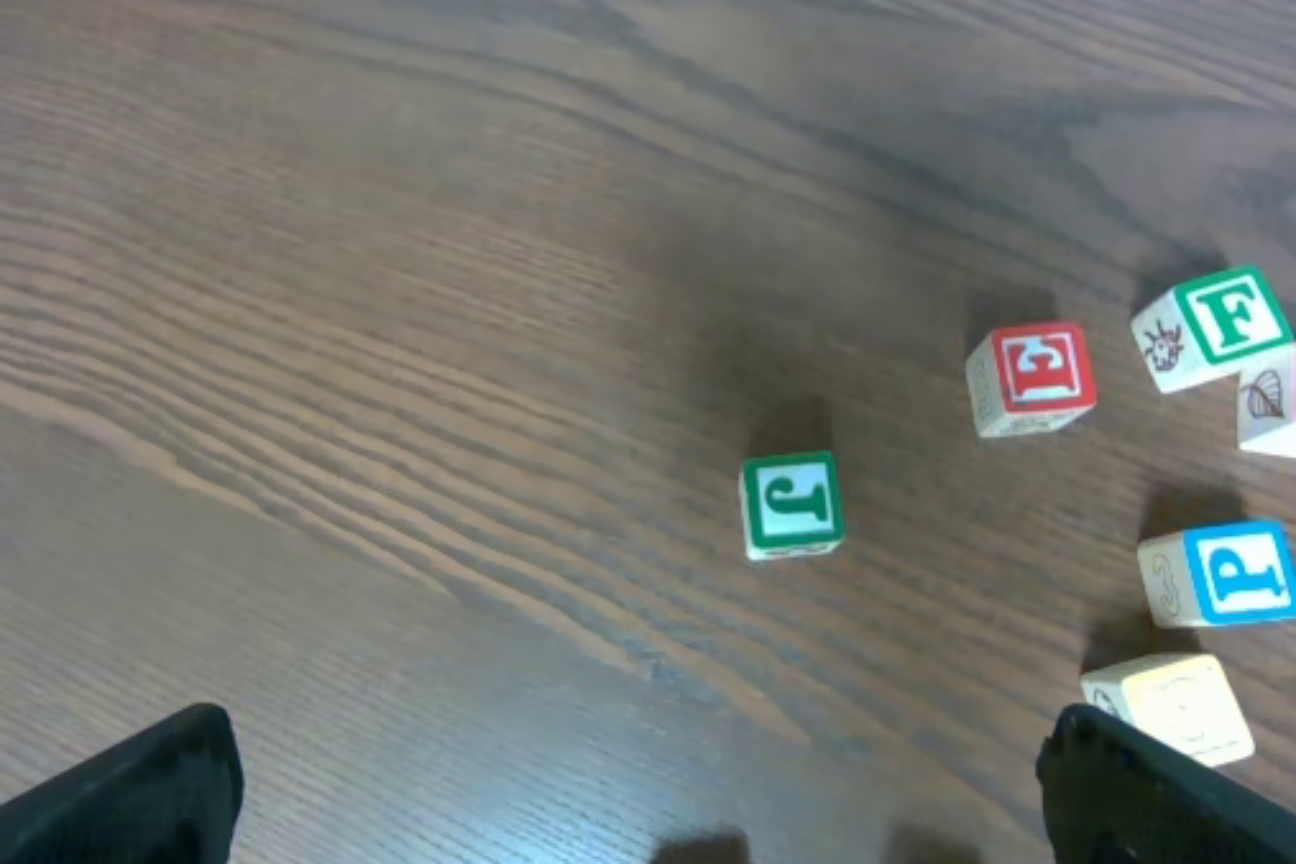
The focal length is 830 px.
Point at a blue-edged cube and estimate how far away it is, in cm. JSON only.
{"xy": [1220, 571], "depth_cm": 25.3}
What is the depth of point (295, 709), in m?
0.299
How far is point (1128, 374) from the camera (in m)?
0.299
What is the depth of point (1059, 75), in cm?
32.8
